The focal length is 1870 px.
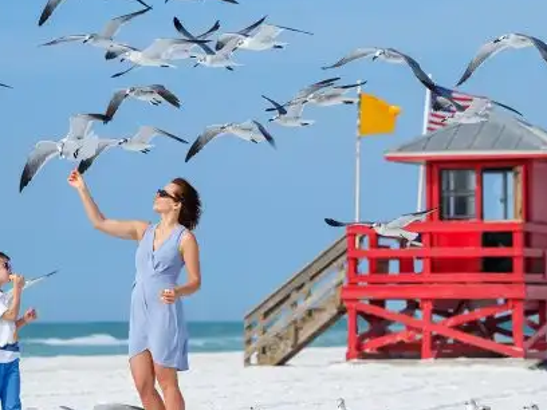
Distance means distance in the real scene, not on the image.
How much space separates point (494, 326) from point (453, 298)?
2.94 meters

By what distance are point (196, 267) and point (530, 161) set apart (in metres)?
15.9

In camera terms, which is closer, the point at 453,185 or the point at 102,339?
the point at 453,185

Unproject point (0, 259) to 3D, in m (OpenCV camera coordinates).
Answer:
(-1.76, 0.35, 12.03)

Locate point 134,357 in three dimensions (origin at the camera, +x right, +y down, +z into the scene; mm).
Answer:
(-897, 983, 12054)

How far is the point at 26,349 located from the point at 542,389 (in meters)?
45.2

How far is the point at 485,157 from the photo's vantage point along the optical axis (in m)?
27.0

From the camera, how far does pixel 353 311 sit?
28228 mm

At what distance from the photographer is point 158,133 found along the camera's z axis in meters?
17.3

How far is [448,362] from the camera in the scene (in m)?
26.7

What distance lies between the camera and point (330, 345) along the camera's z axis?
211 feet

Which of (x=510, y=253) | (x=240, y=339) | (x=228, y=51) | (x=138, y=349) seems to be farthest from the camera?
(x=240, y=339)

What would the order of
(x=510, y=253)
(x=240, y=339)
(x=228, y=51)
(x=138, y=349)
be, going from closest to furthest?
(x=138, y=349)
(x=228, y=51)
(x=510, y=253)
(x=240, y=339)

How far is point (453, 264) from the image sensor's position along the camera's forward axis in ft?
91.0

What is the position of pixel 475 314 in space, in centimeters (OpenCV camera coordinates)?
(296, 160, 2746)

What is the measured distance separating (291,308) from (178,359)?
1689 cm

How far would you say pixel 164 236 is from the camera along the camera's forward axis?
12.0 m

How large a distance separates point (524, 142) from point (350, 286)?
342cm

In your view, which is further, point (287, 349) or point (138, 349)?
point (287, 349)

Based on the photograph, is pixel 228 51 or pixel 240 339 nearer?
pixel 228 51

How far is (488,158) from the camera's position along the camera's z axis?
27.1 meters

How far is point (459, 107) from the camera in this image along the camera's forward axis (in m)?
21.8

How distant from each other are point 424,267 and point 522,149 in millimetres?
2256
